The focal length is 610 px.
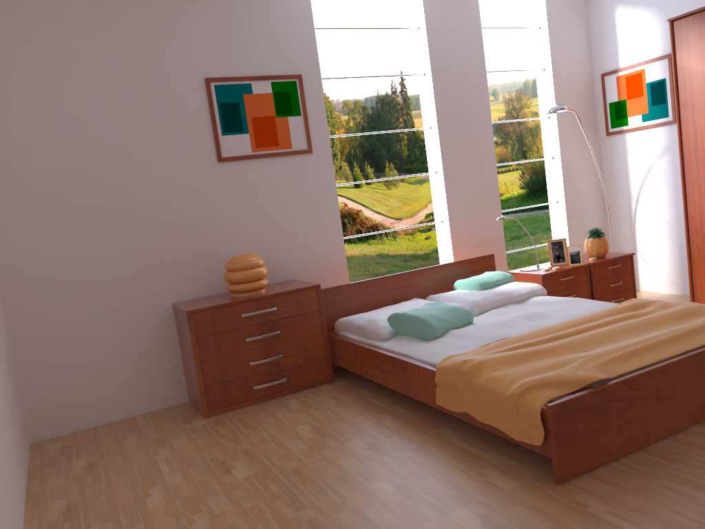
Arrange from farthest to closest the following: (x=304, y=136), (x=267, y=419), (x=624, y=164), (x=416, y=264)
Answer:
(x=416, y=264) > (x=624, y=164) > (x=304, y=136) > (x=267, y=419)

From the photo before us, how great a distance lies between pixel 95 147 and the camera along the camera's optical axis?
3498mm

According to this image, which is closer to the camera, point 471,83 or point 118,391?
point 118,391

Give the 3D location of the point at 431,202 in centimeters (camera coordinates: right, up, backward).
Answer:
(88, 70, -683)

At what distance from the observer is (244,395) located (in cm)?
353

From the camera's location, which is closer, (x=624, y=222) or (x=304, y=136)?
(x=304, y=136)

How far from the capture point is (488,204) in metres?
4.77

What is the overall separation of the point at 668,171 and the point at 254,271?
11.0 ft

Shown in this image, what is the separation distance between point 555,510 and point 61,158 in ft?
9.99

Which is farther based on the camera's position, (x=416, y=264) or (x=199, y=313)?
(x=416, y=264)

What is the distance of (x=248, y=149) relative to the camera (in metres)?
3.90

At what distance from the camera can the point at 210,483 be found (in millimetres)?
2582

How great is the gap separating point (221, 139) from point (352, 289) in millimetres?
1264

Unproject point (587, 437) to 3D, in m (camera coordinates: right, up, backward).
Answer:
(0.86, -0.63, -2.23)

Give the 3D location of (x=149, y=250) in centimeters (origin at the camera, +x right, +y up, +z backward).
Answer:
(-121, 8, -365)

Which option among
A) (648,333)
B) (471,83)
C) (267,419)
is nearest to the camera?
(648,333)

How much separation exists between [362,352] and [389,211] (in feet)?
11.3

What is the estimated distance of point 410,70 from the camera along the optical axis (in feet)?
21.8

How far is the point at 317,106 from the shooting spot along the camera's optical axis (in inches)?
161

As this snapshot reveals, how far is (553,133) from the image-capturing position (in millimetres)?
5110

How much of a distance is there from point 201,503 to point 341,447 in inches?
26.3

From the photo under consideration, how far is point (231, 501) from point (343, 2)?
544cm

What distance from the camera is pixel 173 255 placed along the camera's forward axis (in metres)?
3.72
